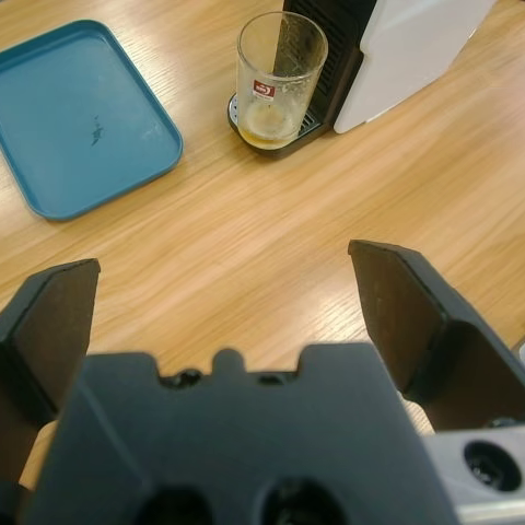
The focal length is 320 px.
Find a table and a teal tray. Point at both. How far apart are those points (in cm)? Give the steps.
Table: pixel (223, 234), depth ~ 33.0 cm
Teal tray: pixel (76, 115), depth ~ 36.3 cm
Offset in the image plane ~ 21.5 cm
Depth offset = 36.3 - 33.0 = 3.3 cm
Total distance = sqrt(offset in the image plane**2 + depth offset**2) = sqrt(21.5**2 + 3.3**2) = 21.8 cm
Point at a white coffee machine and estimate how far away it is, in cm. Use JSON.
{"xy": [409, 49], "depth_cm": 28.6}
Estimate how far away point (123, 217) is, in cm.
33.2
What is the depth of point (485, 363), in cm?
6.8
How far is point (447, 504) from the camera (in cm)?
3.8
